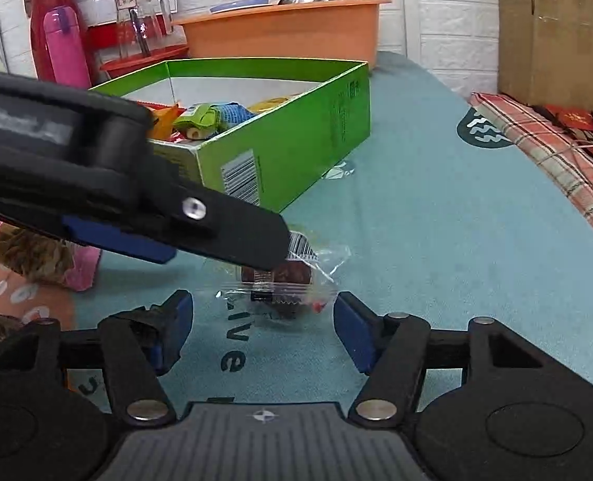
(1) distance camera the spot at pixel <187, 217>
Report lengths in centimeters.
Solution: That's 8.9 centimeters.
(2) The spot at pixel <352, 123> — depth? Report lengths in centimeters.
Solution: I'd say 30.3 centimeters.
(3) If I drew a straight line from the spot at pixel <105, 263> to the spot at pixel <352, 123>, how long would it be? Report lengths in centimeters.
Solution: Estimated: 21.3 centimeters.
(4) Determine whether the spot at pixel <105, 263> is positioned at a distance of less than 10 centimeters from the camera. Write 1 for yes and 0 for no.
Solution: 0
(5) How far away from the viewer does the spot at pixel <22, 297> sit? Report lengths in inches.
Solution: It's roughly 7.6 inches from the lens.
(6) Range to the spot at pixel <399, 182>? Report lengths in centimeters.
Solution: It's roughly 26.5 centimeters from the lens.
